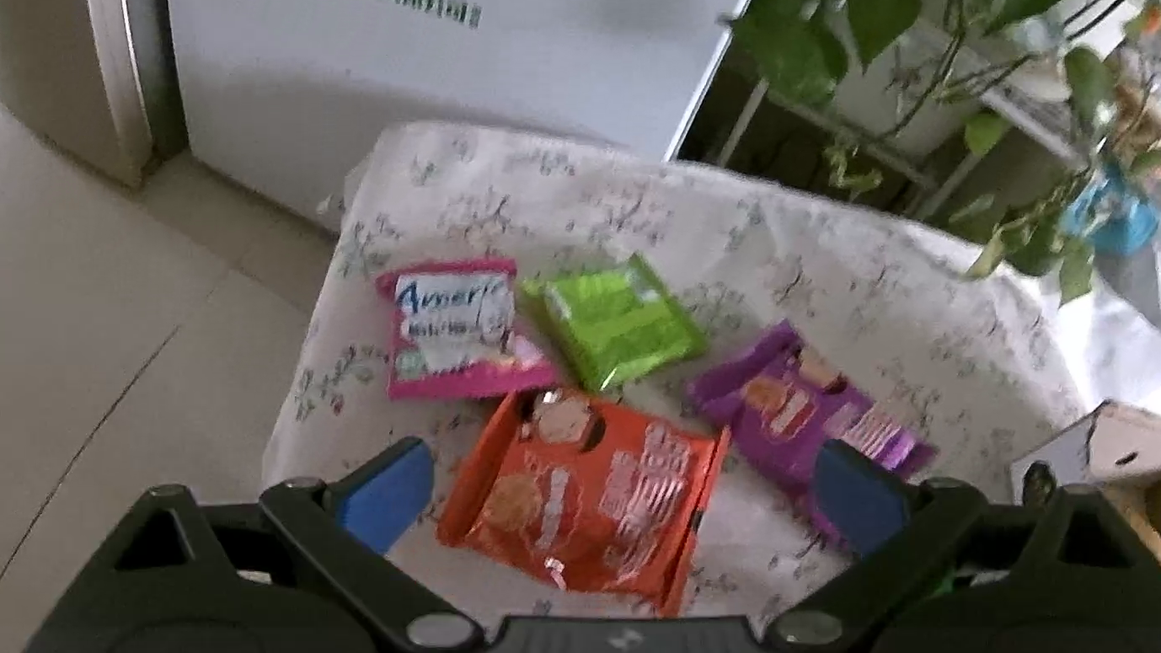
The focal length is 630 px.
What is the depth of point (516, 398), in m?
0.255
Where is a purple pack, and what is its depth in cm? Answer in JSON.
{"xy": [779, 398], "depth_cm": 29.5}
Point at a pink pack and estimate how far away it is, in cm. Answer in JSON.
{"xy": [456, 341], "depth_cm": 26.1}
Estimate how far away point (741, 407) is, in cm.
29.2
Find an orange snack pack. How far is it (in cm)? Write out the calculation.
Location: (578, 489)
Opposite edges: (468, 457), (697, 525)
Apparent span = √((697 − 468)² + (525 − 457)²) = 239 px
Physical span ≈ 9.3 cm
Depth = focal length × physical span / apparent span = 630 × 9.3 / 239 = 24.5 cm
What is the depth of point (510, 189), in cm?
36.9
